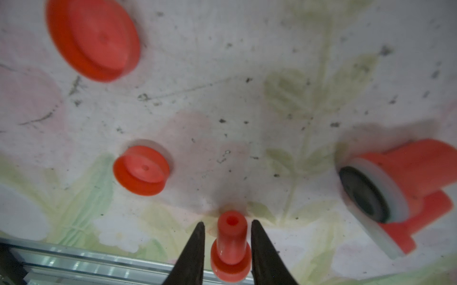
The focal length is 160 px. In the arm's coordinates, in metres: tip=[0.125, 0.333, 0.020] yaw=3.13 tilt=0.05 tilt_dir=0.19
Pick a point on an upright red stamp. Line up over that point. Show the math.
Upright red stamp: pixel (230, 249)
Where the gripper would land: (227, 230)
Gap right in the image: about 0.003 m
Gap up in the image: about -0.002 m
Image right, in the arm's axes = (cos(yaw), sin(yaw)) = (cos(3.13), sin(3.13)) = (-1.000, 0.012)
Image up, in the arm's axes = (-sin(yaw), cos(yaw)) = (-0.012, -1.000)
Move = gap right * image right + gap up * image up = 0.003 * (-1.000, 0.012) + (-0.002) * (-0.012, -1.000) = (-0.003, 0.002) m
Goal = tip + move = (0.125, 0.333) + (-0.003, 0.002) = (0.122, 0.335) m
Length of the move = sqrt((-0.003)^2 + 0.002^2) = 0.004 m
Lined up to begin with (within 0.02 m)? 0.004 < 0.02, so yes
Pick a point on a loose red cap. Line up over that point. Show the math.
Loose red cap: pixel (142, 170)
Where the gripper would land: (227, 230)
Gap right in the image: about -0.047 m
Gap up in the image: about 0.034 m
Image right, in the arm's axes = (cos(yaw), sin(yaw)) = (cos(3.13), sin(3.13)) = (-1.000, 0.012)
Image up, in the arm's axes = (-sin(yaw), cos(yaw)) = (-0.012, -1.000)
Move = gap right * image right + gap up * image up = -0.047 * (-1.000, 0.012) + 0.034 * (-0.012, -1.000) = (0.047, -0.035) m
Goal = tip + move = (0.125, 0.333) + (0.047, -0.035) = (0.172, 0.298) m
Length of the move = sqrt(0.047^2 + (-0.035)^2) = 0.059 m
Lined up to begin with (within 0.02 m)? 0.059 >= 0.02, so no
